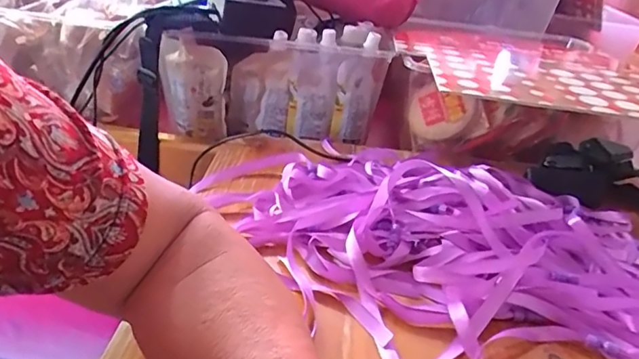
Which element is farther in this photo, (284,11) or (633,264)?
(284,11)

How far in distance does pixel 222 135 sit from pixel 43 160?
1.455 feet

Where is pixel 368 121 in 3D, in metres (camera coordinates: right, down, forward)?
(0.065, -0.078, 0.677)

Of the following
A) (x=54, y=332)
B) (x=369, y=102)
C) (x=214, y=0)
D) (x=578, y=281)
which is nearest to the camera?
(x=578, y=281)

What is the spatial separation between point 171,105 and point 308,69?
0.180 meters

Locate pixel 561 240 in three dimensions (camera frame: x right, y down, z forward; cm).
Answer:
(18.7, 4.8, 39.0)

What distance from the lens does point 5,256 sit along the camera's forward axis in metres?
0.207

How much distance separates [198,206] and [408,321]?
155mm

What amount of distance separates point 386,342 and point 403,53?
348 millimetres

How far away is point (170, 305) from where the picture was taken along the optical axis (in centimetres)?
24.1

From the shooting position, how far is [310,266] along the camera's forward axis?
0.366 metres

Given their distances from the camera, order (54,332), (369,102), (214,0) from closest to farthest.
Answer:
(214,0) → (369,102) → (54,332)

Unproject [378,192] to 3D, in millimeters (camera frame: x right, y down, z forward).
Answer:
(49, 11, 424)

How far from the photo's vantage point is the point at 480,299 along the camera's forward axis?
0.333 meters

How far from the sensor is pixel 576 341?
32.4cm

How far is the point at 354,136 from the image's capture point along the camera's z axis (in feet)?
2.165

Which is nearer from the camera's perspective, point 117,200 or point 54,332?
point 117,200

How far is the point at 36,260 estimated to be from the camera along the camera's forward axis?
0.703ft

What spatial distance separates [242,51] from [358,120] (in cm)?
16.7

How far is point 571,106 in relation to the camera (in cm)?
45.4

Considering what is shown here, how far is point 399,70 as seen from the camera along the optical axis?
56.9 cm

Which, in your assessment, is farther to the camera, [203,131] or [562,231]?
[203,131]

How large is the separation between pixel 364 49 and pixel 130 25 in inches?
10.60
